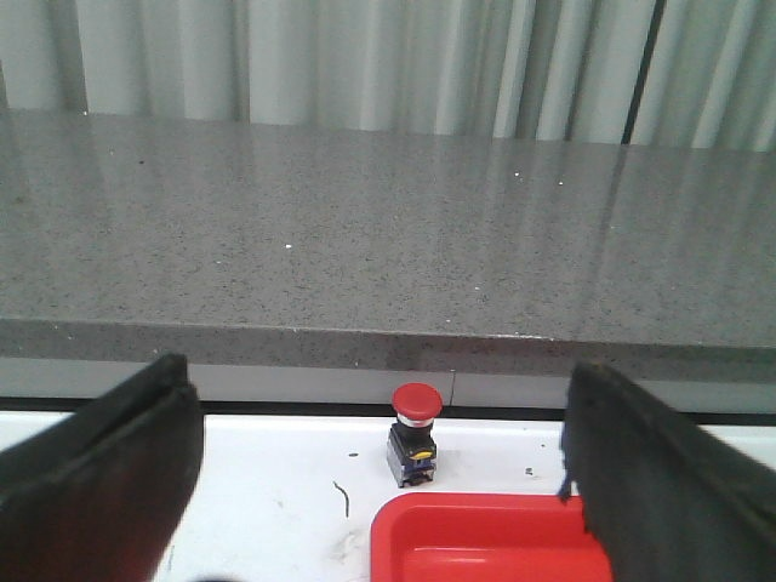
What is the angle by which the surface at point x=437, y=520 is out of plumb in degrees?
15
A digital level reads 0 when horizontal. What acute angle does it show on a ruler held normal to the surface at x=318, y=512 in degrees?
90
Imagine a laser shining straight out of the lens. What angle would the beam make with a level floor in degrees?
30
